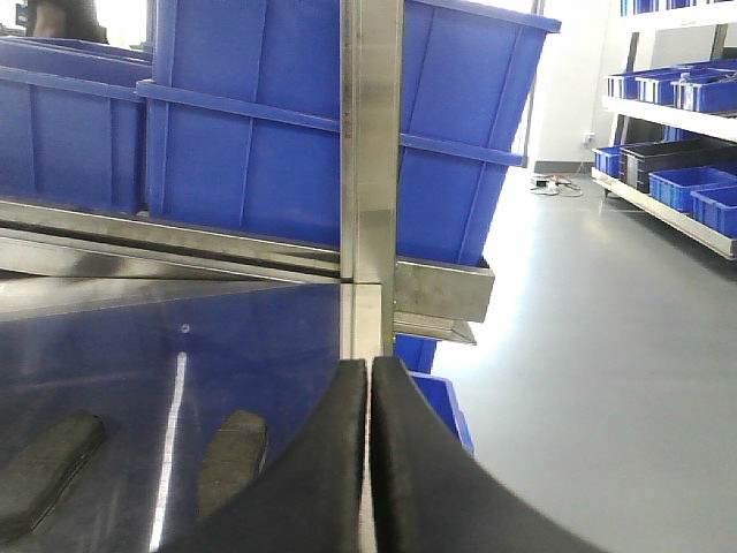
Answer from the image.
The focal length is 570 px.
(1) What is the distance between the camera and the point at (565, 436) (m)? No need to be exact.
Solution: 1.8 m.
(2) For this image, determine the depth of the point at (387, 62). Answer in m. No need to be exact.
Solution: 0.6 m.
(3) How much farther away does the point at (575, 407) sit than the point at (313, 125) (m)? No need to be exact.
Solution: 1.2 m.
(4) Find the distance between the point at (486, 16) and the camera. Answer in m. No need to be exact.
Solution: 0.6 m.
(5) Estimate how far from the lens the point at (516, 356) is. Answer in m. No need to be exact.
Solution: 2.2 m.
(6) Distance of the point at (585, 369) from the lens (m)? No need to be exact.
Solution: 2.1 m.
